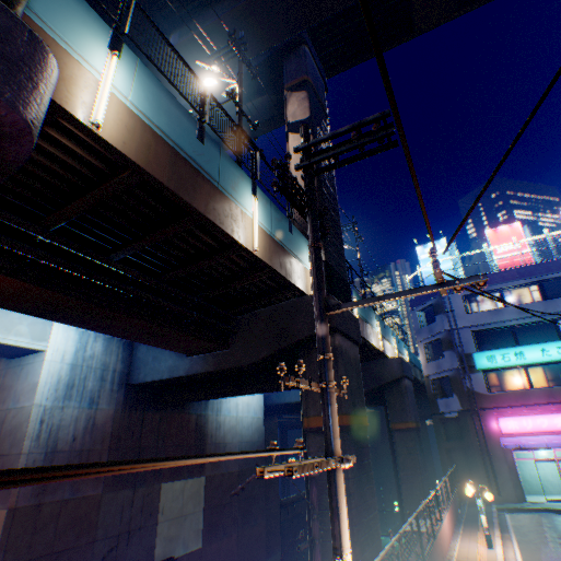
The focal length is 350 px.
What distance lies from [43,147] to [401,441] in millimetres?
23827

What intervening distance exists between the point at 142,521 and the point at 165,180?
1465cm

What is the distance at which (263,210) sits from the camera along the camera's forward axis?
36.8ft

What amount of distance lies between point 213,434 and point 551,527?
58.3 ft

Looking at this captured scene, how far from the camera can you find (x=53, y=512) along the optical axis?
1225 centimetres

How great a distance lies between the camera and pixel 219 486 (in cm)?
1937

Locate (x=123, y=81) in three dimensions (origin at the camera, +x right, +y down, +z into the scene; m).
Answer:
(-3.04, -3.87, 6.91)

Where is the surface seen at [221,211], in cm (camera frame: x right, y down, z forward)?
(-149, -178, 908)

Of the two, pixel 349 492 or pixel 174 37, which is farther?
pixel 174 37

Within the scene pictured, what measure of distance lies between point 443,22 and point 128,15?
58.1 feet

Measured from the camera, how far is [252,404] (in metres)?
23.8

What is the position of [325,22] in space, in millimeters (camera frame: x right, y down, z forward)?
(2622, -14804, 19741)

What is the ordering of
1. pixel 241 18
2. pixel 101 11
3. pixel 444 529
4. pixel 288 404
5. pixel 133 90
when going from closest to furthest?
pixel 133 90
pixel 444 529
pixel 241 18
pixel 101 11
pixel 288 404

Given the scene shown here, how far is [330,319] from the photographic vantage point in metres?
12.5

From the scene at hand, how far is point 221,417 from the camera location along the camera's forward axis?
20788mm

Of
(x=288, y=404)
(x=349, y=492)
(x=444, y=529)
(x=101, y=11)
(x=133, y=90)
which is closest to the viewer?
(x=133, y=90)

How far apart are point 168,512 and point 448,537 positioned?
1236 cm

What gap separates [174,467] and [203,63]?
58.7 ft

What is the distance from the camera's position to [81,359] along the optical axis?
14.3 meters

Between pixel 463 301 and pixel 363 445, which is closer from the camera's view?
pixel 363 445

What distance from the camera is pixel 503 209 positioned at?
7507cm

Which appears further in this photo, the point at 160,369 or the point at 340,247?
the point at 340,247

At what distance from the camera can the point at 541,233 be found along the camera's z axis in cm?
6973
